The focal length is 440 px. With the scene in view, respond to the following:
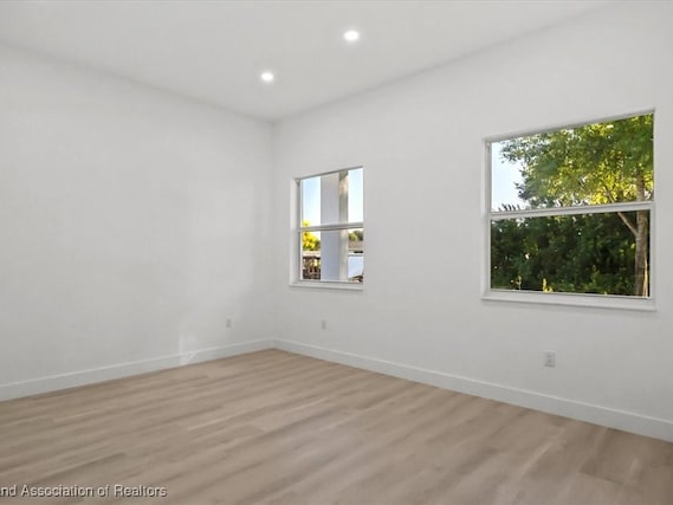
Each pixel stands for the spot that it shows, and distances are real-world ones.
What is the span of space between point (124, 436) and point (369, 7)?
11.0ft

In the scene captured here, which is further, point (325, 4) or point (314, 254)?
point (314, 254)

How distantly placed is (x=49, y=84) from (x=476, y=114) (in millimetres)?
3750

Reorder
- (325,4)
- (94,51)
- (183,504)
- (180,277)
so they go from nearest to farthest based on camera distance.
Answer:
(183,504), (325,4), (94,51), (180,277)

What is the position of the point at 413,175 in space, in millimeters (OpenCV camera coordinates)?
(742, -743, 4250)

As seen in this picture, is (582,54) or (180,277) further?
(180,277)

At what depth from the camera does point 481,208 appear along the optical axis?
3.78m

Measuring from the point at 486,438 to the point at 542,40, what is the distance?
2.99m

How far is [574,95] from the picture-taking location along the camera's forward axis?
3295 mm

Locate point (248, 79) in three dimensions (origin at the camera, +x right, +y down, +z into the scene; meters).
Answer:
(-0.87, -1.72, 4.37)

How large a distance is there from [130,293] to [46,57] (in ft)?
7.36

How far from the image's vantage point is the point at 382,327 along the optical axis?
447 cm

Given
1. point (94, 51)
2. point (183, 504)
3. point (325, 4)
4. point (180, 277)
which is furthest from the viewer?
point (180, 277)

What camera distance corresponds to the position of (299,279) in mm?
5576

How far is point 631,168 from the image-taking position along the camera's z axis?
3.13m

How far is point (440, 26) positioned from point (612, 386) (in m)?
2.90

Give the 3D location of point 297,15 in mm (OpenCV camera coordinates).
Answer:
(-289, -1748, 3236)

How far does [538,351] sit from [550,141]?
1.66m

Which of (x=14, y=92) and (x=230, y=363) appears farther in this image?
(x=230, y=363)

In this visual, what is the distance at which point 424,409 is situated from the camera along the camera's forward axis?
3.39 metres

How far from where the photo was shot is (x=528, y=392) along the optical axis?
345cm

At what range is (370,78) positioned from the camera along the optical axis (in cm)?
434

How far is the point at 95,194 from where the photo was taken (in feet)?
13.4
